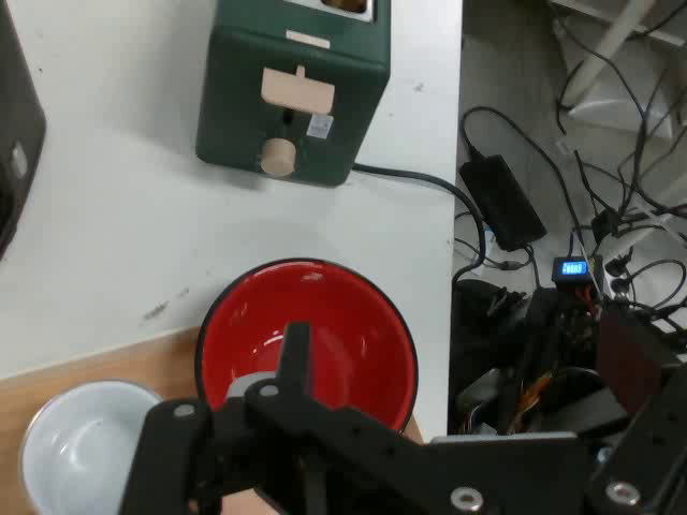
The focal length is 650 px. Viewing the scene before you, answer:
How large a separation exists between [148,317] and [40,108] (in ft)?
0.611

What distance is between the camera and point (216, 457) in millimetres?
128

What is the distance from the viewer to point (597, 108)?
1.515 metres

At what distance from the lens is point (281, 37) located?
439 millimetres

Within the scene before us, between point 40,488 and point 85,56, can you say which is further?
point 85,56

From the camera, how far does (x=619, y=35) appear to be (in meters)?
1.353

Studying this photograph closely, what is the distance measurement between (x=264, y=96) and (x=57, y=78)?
23.6 centimetres

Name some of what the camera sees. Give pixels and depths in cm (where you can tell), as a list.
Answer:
- red bowl (311, 342)
- toaster (289, 98): 44.0 cm
- mug (75, 451): 43.6 cm

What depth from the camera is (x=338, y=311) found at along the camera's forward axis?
0.514 metres

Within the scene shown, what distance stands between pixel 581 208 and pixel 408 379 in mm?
1097

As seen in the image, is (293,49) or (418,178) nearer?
(293,49)

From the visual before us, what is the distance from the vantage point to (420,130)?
2.142ft

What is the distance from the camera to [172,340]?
496 mm

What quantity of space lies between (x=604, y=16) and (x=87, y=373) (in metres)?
1.351

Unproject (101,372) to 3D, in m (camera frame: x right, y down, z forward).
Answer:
(-0.176, 0.085, 0.475)

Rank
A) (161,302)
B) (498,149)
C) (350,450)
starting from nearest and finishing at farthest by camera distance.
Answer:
(350,450) < (161,302) < (498,149)

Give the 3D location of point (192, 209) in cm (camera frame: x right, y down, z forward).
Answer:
(-12.7, -3.9, 54.5)

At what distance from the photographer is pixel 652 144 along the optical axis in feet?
5.184
